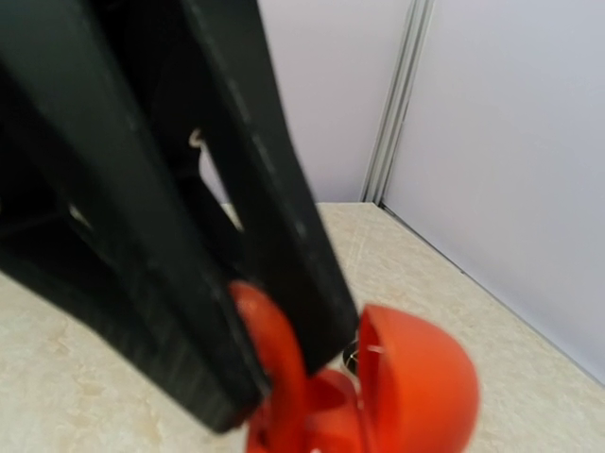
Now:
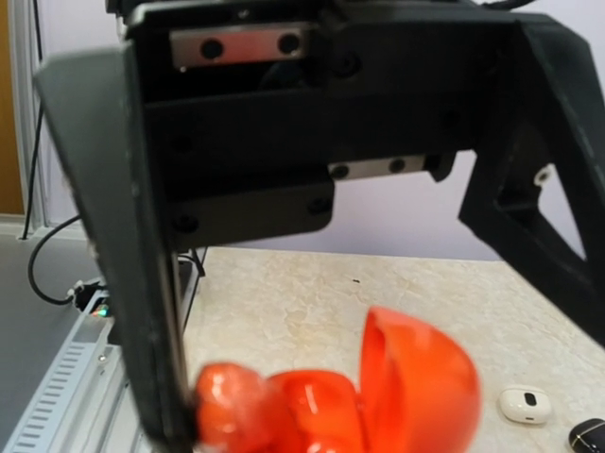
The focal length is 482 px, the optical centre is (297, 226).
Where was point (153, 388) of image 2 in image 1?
on the gripper
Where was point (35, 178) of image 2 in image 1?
out of view
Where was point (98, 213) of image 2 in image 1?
moved
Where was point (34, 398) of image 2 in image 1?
out of view
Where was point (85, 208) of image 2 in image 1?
moved
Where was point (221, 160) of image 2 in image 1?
out of view
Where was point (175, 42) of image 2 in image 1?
out of view
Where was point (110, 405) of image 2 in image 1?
out of view
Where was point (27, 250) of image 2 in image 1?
out of view
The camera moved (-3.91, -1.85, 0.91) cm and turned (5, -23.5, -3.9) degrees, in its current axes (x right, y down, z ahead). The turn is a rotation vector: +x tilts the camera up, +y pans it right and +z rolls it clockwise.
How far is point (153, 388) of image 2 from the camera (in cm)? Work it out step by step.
Match in image 1: it moves with the camera, so can't triangulate
Estimated depth ≈ 6.4 cm
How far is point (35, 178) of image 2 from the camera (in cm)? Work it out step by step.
Match in image 1: out of view, so can't triangulate
Estimated depth ≈ 72.0 cm
